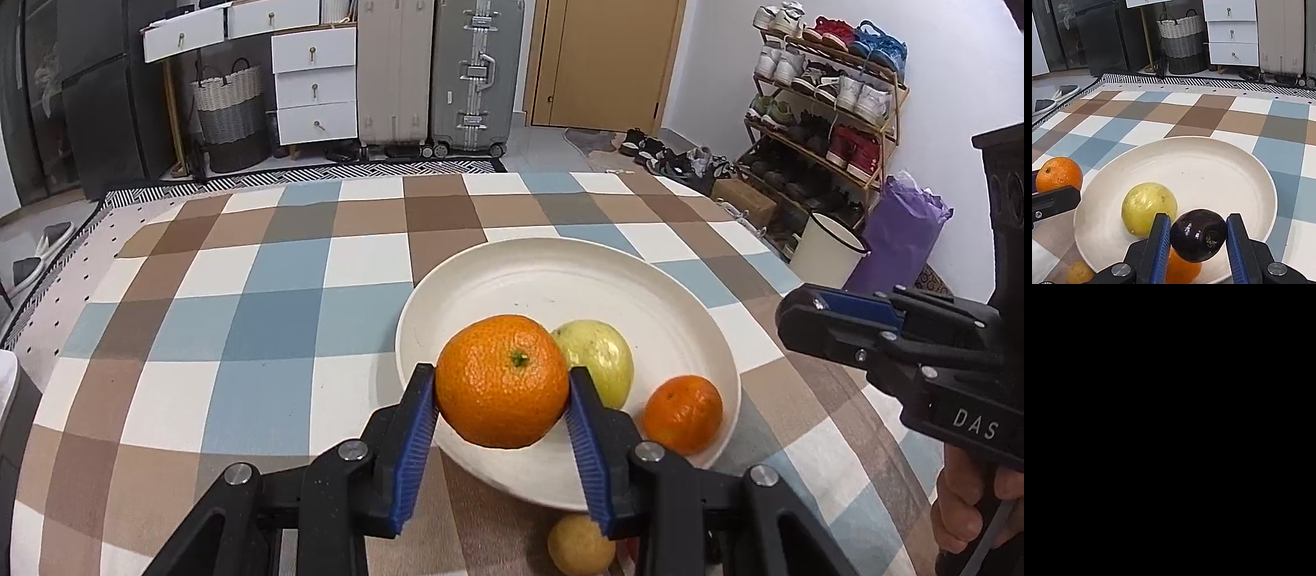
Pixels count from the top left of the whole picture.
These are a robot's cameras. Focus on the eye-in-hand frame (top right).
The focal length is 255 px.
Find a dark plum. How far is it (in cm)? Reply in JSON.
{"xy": [1197, 236], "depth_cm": 11.5}
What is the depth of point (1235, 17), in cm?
158.6
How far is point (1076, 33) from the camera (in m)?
2.248
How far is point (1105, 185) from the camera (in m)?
0.298
